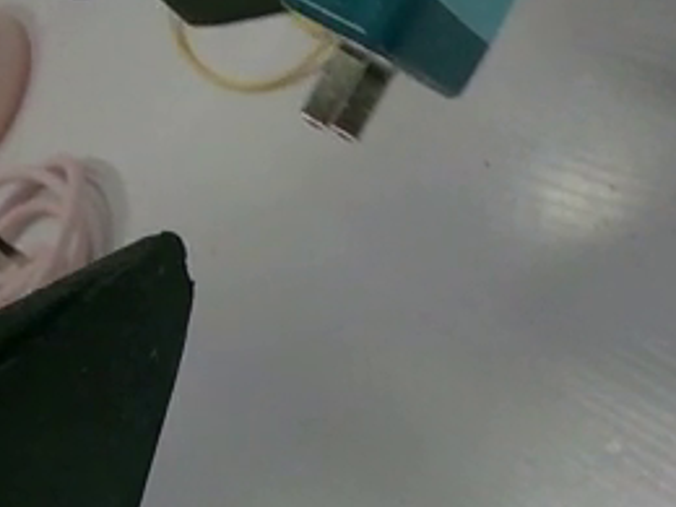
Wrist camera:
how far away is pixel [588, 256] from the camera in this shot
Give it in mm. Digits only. 324
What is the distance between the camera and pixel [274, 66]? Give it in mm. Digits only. 445
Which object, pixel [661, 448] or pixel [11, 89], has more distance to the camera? pixel [11, 89]
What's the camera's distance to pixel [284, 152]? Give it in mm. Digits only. 425
